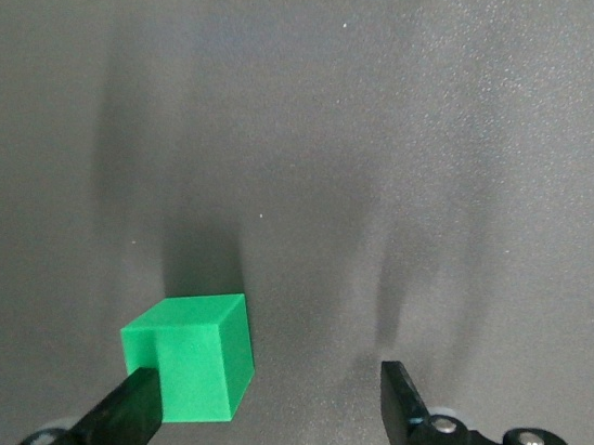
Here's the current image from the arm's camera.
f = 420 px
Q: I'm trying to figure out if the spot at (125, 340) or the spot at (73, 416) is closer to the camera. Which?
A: the spot at (125, 340)
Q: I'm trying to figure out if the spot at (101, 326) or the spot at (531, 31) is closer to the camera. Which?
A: the spot at (531, 31)
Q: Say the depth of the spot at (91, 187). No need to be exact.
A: about 7 in
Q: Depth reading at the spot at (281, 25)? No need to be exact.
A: about 6 in
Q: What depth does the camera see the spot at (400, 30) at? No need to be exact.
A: about 6 in
